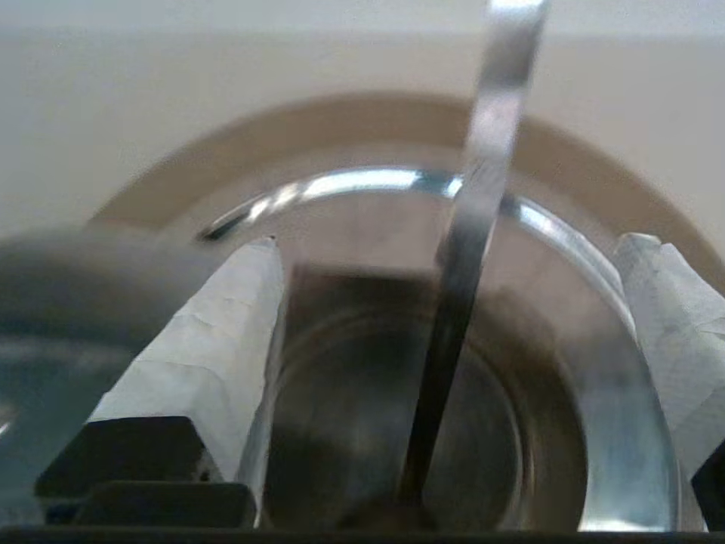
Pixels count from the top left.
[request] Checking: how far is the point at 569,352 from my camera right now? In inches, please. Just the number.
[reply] 7.2
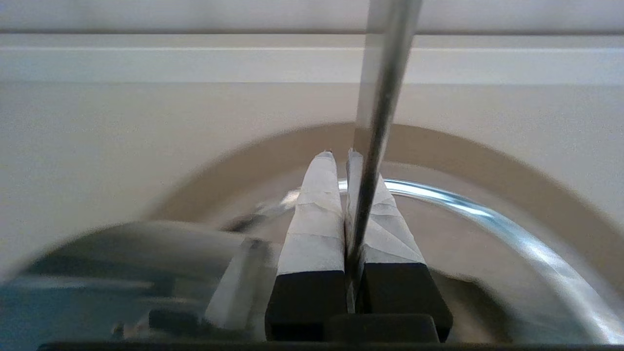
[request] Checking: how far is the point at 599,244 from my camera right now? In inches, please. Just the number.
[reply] 6.1
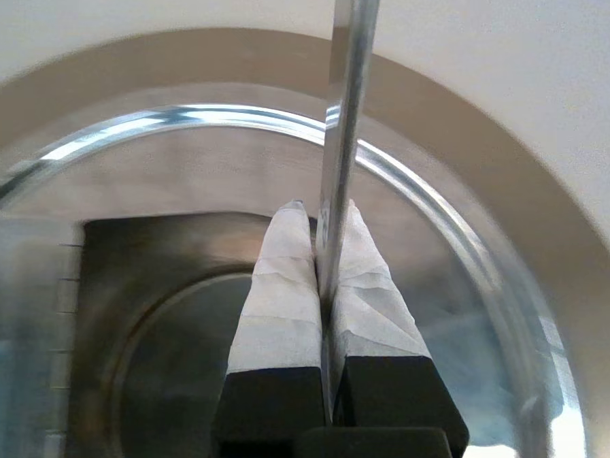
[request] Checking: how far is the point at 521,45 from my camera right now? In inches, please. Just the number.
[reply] 7.9
